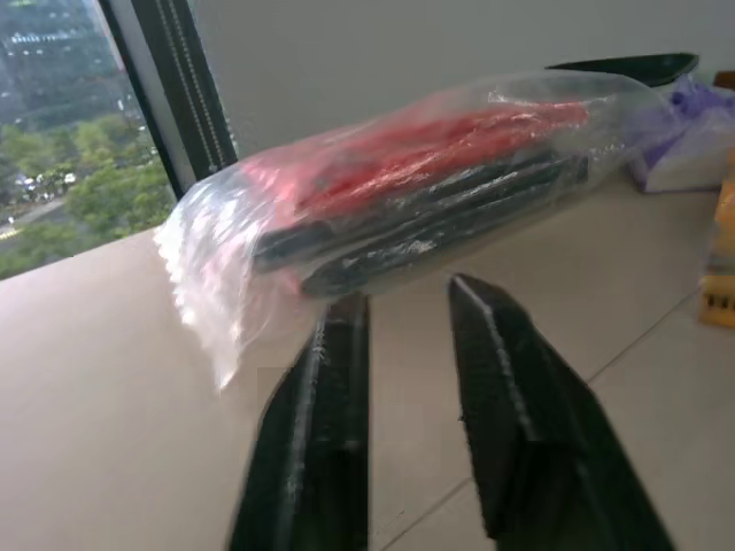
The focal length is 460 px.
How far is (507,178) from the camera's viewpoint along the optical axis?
25.0 centimetres

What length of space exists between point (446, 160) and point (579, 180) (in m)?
0.101

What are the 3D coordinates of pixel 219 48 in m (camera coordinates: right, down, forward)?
(-0.168, -0.263, 0.510)

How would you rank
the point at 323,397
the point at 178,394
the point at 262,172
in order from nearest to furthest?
the point at 323,397 → the point at 178,394 → the point at 262,172

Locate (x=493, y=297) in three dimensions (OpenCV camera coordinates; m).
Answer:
(0.023, 0.003, 0.083)

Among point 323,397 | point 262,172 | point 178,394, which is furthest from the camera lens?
point 262,172

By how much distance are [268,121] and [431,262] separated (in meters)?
0.388

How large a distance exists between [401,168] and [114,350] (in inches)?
6.97

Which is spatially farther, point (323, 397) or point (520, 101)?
point (520, 101)

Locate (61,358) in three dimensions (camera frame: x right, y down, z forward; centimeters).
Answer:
(-16.5, 4.2, 24.3)

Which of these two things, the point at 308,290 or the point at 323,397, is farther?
the point at 308,290

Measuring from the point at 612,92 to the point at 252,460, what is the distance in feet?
0.982

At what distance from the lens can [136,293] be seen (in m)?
0.308

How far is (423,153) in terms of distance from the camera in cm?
22.9

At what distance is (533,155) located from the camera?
252 mm

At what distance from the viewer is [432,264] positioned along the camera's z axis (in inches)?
9.89

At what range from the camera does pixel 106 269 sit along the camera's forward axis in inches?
14.32

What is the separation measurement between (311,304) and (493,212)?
0.115m

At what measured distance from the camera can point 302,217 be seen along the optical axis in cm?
20.6

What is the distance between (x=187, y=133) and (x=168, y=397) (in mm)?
424

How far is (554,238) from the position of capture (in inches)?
10.23

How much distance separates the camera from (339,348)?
0.236 feet

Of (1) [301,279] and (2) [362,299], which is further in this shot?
(1) [301,279]
